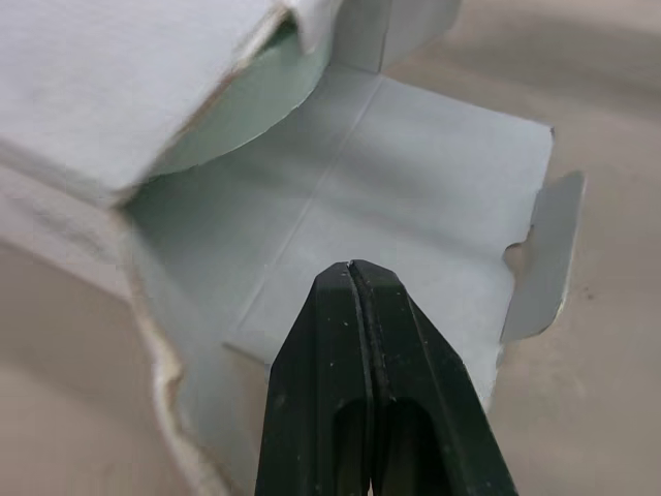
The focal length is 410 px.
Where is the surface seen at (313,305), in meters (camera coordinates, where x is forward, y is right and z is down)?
(0.072, -0.003, 0.011)

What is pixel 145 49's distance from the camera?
75 mm

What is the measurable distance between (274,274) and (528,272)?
9.2 cm

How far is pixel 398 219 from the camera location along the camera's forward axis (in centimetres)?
15.4

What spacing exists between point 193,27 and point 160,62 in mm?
11

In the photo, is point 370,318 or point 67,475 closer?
point 370,318

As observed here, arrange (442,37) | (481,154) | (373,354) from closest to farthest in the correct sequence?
(373,354)
(481,154)
(442,37)

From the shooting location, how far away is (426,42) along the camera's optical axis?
205 millimetres

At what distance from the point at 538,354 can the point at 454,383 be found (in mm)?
88

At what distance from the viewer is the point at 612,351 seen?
0.435 ft

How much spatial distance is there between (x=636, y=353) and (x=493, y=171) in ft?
0.27

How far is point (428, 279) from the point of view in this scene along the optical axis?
14.3 centimetres

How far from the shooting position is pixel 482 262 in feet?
0.48

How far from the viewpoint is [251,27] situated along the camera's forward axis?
81 mm

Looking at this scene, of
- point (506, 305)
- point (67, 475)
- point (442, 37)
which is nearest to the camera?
point (67, 475)

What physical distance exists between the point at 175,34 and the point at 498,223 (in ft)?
0.41

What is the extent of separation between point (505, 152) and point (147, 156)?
0.498 feet

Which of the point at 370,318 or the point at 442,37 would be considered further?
the point at 442,37

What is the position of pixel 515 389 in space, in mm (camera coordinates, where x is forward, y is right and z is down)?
(126, 58, 45)

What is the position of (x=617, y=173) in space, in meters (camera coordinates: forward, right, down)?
(0.170, 0.122, -0.031)

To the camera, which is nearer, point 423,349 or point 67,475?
point 423,349

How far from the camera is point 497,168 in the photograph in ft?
0.55

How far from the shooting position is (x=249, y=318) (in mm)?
133
